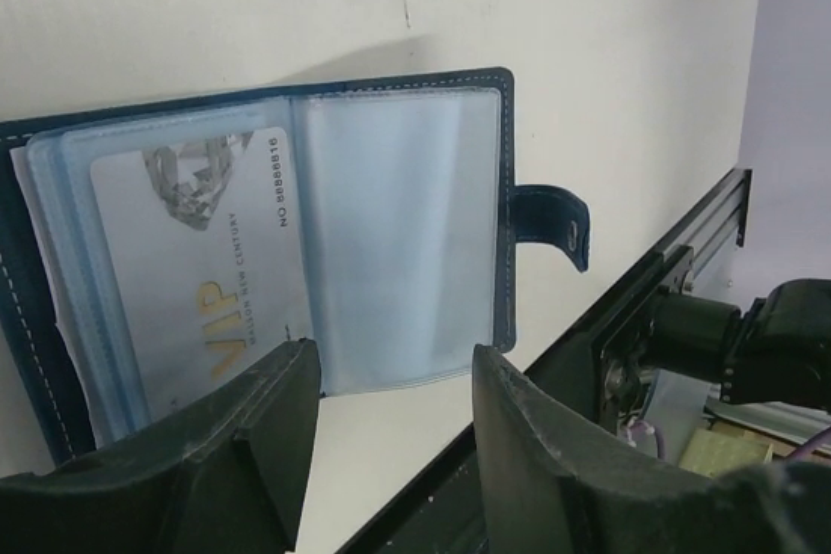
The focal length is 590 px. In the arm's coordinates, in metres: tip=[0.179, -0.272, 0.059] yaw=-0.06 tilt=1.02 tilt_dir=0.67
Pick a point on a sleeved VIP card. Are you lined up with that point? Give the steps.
Sleeved VIP card: pixel (195, 266)
Where the gripper would land if lowered straight down: (285, 314)
Error right in the picture ≈ -0.027 m
Error up in the picture ≈ 0.020 m
Picture right, in the arm's axes = (cos(yaw), sin(yaw)) = (cos(-0.06), sin(-0.06)) = (0.998, -0.060)
Picture up, in the arm's axes = (-sin(yaw), cos(yaw)) = (0.060, 0.998)
Move = error right · picture right + error up · picture up = -0.027 · (0.998, -0.060) + 0.020 · (0.060, 0.998) = (-0.026, 0.022) m
Target = tip + move = (0.179, -0.272) + (-0.026, 0.022) = (0.153, -0.250) m
Length of the move = √((-0.026)² + 0.022²) = 0.034 m
Lined up (within 0.02 m)? 0.034 ≥ 0.02, so no
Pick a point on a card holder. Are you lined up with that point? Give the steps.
Card holder: pixel (404, 221)
Where the gripper would land if lowered straight down: (285, 314)
Error right in the picture ≈ 0.032 m
Error up in the picture ≈ 0.026 m
Picture right, in the arm's axes = (cos(yaw), sin(yaw)) = (cos(-0.06), sin(-0.06)) = (0.998, -0.060)
Picture up, in the arm's axes = (-sin(yaw), cos(yaw)) = (0.060, 0.998)
Move = error right · picture right + error up · picture up = 0.032 · (0.998, -0.060) + 0.026 · (0.060, 0.998) = (0.033, 0.024) m
Target = tip + move = (0.179, -0.272) + (0.033, 0.024) = (0.212, -0.248) m
Length of the move = √(0.033² + 0.024²) = 0.041 m
Lined up (within 0.02 m)? 0.041 ≥ 0.02, so no
